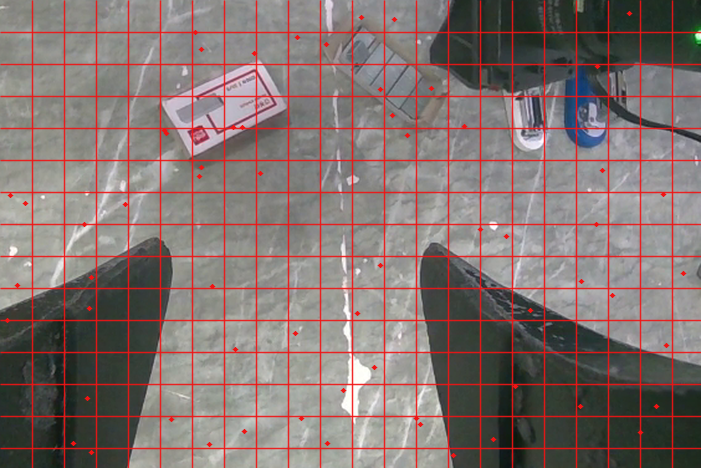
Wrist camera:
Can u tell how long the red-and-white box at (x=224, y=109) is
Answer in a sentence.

I'd say 6.8 centimetres.

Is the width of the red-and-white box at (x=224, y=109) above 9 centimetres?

nope

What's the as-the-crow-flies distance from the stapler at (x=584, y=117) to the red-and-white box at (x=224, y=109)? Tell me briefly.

~28.6 centimetres

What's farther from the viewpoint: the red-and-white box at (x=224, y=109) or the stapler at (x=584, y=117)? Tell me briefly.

Probably the stapler.

